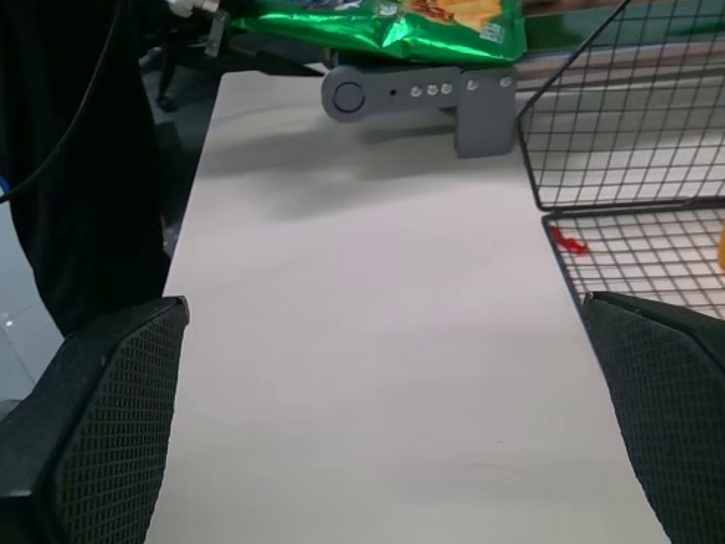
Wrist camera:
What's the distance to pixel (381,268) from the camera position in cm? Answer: 35.7 cm.
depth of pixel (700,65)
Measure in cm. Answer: 43.5 cm.
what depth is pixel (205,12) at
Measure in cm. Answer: 36.7 cm.
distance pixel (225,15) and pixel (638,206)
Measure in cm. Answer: 29.9 cm.
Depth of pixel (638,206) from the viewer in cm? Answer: 39.2 cm.
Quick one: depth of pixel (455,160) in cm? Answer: 44.9 cm.
